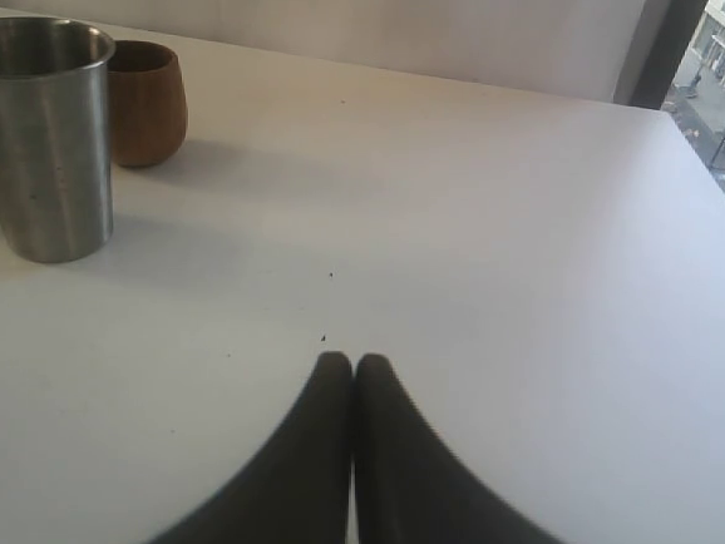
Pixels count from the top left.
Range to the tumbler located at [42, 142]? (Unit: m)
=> 0.303 metres
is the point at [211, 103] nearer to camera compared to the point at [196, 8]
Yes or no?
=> yes
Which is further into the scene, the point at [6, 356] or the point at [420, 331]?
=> the point at [420, 331]
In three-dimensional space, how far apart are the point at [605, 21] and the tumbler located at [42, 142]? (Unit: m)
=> 0.565 metres
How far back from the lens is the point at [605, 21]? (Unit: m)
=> 0.642 metres
